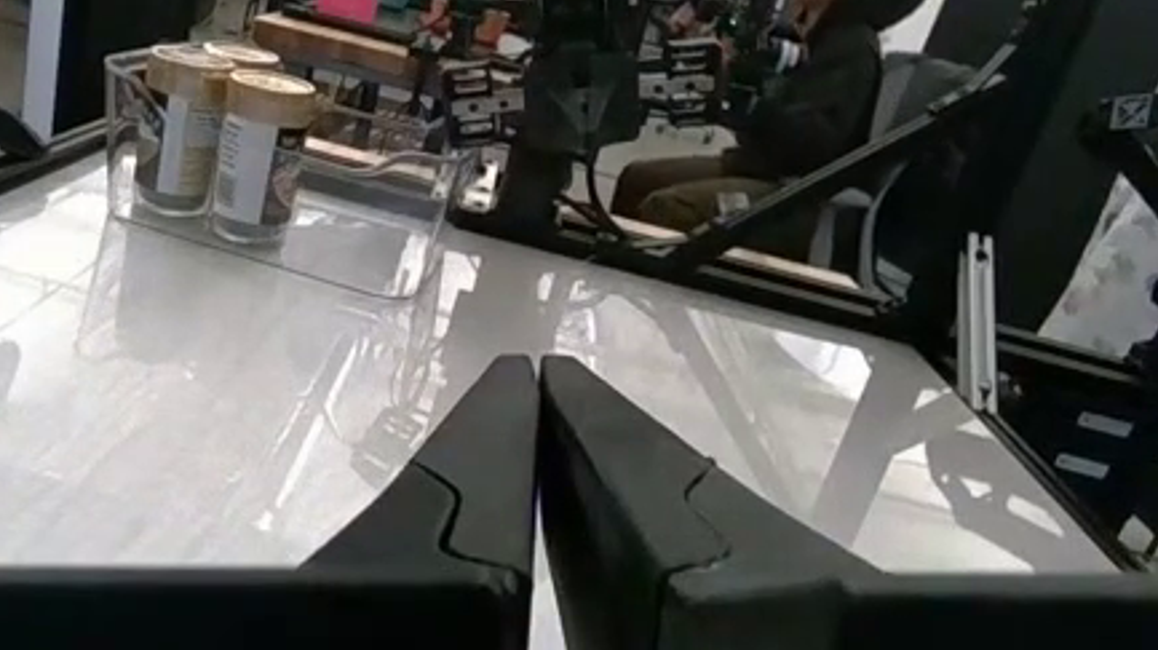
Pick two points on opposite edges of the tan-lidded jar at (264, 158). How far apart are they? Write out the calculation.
Real span ≈ 5.7 cm
Endpoints: (220, 151), (301, 165)
Span in the image = √((301 − 220)² + (165 − 151)²) = 82 px
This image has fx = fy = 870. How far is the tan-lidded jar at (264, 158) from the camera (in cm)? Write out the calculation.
Depth = focal length × real span / span in the image = 870 × 5.7 / 82 = 60.5 cm
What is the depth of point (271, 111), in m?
0.595
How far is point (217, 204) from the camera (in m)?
0.622
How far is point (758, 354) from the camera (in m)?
0.661
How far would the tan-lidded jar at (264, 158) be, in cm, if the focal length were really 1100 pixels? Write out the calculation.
Depth = focal length × real span / span in the image = 1100 × 5.7 / 82 = 76.5 cm
